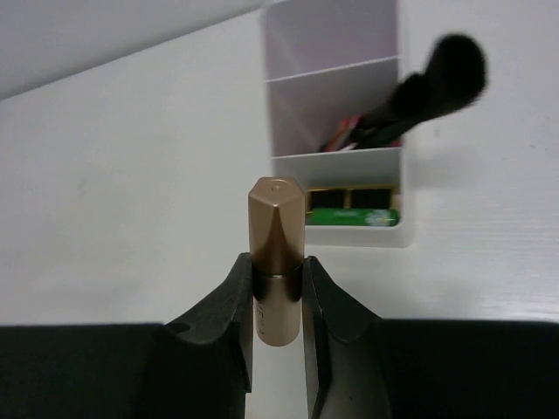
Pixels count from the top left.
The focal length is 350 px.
Find the depth of the white two-compartment box at (x=336, y=230). Use mm.
Answer: 243
Estimate depth: the copper tube at (x=276, y=253). Use mm.
Answer: 126
Of the surface at (x=285, y=114) and the black brush at (x=420, y=87), which lies nearer to the camera?
Answer: black brush at (x=420, y=87)
distance from camera to the surface at (x=24, y=177), in mm?
Answer: 566
Give me the depth of the surface at (x=273, y=112). Use mm.
Answer: 257
How far is the white two-compartment box at (x=336, y=230) to the copper tube at (x=276, y=253), in mm?
Answer: 124
